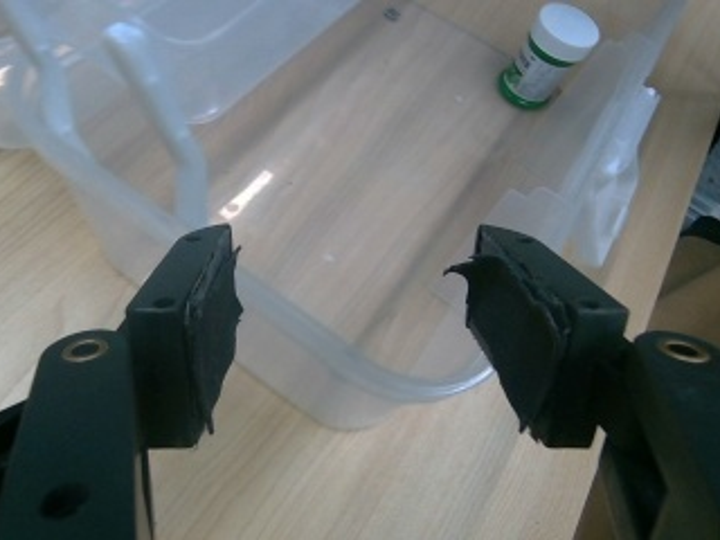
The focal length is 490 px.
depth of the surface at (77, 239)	239 millimeters
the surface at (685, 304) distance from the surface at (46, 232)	379 millimeters
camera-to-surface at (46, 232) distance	236 millimeters
